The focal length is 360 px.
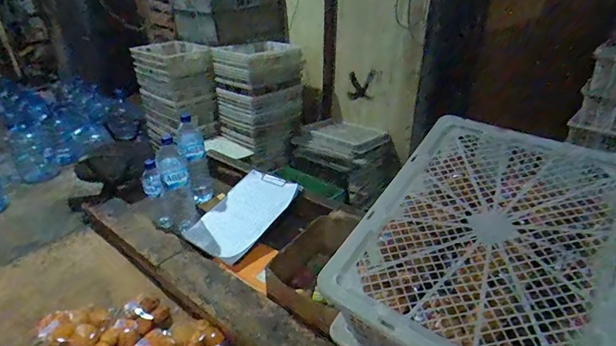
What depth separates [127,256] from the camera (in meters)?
1.073

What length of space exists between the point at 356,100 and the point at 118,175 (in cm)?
173.8

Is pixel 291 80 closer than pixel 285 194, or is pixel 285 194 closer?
pixel 285 194

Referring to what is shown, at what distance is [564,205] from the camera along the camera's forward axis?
0.581m

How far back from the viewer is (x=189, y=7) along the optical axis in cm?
249.6

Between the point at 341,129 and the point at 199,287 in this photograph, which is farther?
the point at 341,129

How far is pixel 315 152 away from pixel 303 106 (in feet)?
1.604

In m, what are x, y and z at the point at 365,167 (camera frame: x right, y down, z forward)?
(0.380, -0.039, 2.409)

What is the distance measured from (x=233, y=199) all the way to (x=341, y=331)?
69.0cm

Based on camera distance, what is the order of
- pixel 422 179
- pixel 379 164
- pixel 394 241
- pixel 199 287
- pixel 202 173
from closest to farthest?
1. pixel 394 241
2. pixel 422 179
3. pixel 199 287
4. pixel 202 173
5. pixel 379 164

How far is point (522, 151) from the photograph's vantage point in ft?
2.236

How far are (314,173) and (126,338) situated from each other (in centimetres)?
177.0

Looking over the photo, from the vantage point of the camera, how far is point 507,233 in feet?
1.846

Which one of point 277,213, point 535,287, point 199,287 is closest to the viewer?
point 535,287

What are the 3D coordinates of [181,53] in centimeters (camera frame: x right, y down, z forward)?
(-92.1, -87.1, 265.2)

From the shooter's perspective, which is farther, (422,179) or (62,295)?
(62,295)

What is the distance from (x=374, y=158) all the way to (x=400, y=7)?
0.947 metres

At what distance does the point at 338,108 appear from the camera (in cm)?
291.7

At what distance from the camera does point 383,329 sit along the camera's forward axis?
0.469 m

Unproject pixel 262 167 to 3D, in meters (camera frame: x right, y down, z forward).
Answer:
(-0.317, -0.037, 2.535)

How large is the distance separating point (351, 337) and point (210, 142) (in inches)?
84.64

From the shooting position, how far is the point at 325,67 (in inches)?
111.67

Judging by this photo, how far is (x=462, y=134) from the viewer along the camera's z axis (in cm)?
74.9
